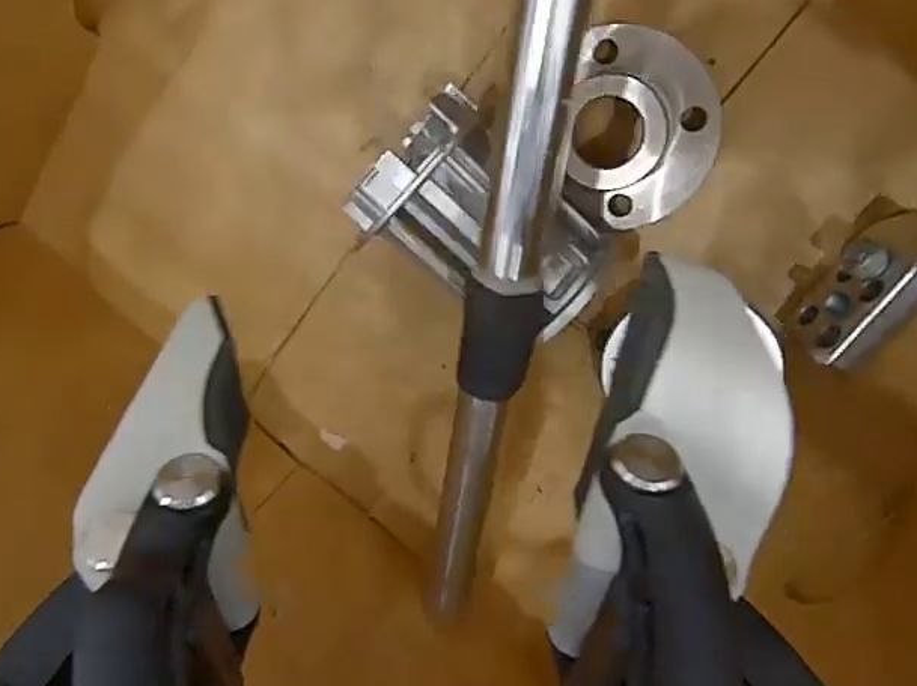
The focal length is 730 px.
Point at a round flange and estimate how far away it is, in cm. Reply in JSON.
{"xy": [642, 66], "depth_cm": 18.4}
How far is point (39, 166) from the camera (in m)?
0.251
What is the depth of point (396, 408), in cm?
24.4
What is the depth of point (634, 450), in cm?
8.8
